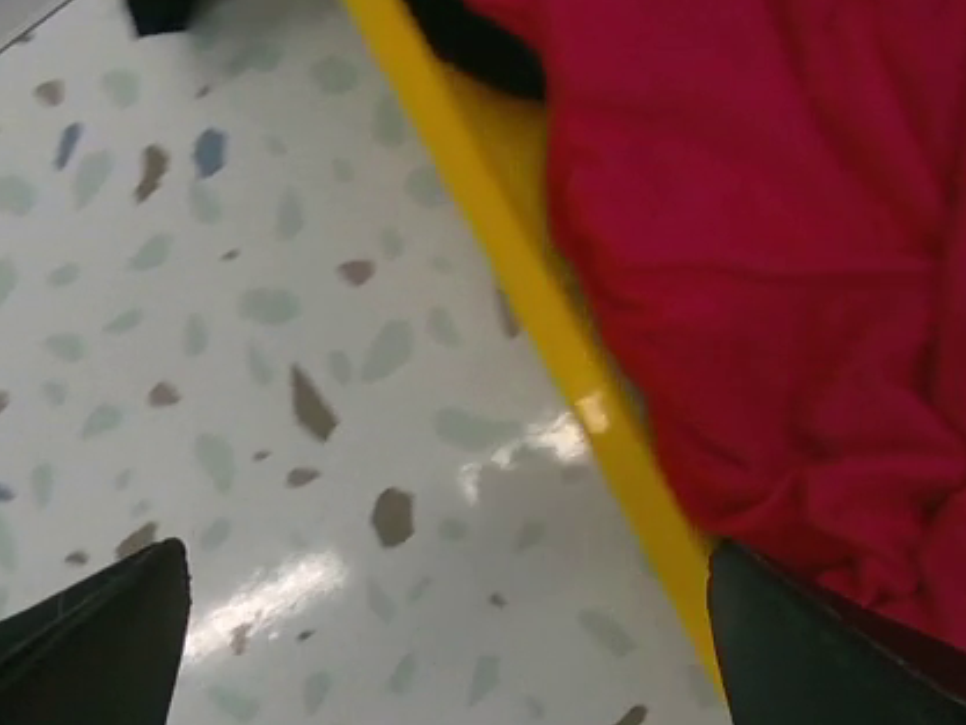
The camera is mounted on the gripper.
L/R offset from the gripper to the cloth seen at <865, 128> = 93 mm right
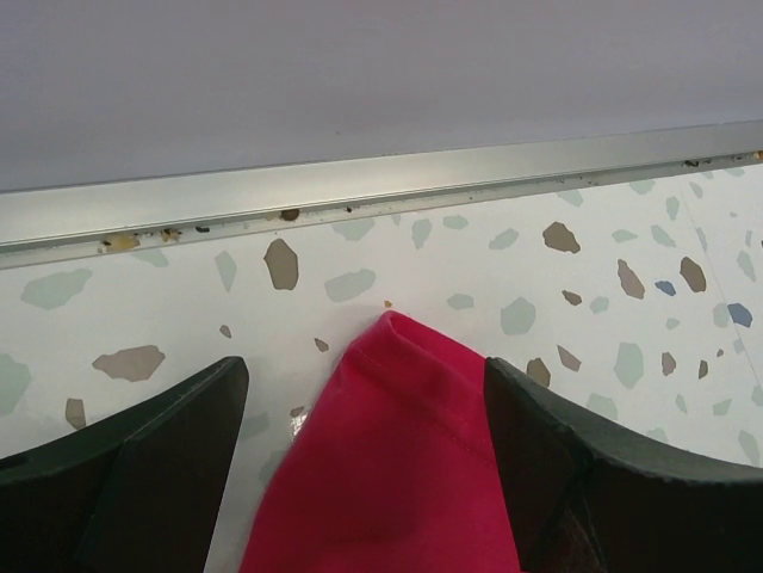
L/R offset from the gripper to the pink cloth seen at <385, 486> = 7 mm right
